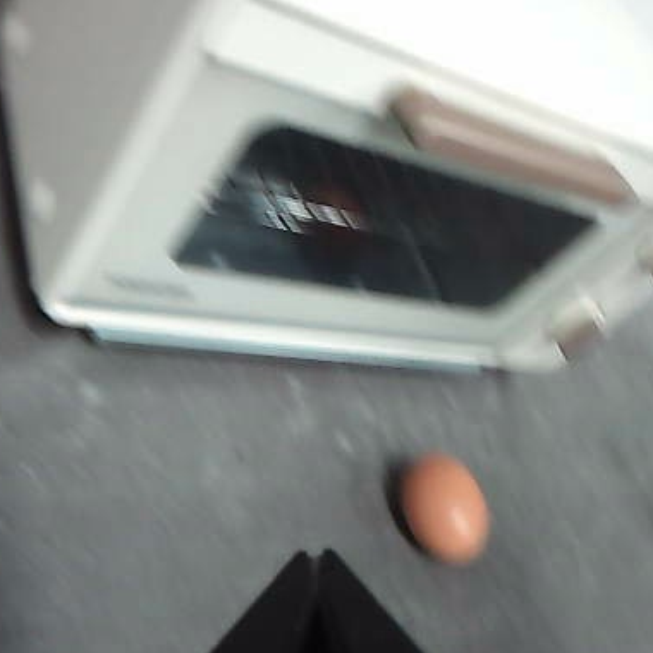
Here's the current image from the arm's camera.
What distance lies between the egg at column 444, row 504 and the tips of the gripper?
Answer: Close to 30.5 cm.
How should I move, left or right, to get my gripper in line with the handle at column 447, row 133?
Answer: Right, I think.
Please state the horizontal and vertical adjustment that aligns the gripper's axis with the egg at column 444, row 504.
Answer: You'd move 6.7 cm to the right and 13.6 cm down.
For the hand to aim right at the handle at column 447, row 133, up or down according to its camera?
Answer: Up from the camera's view.
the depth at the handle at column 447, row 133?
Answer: Estimated at 28.3 cm.
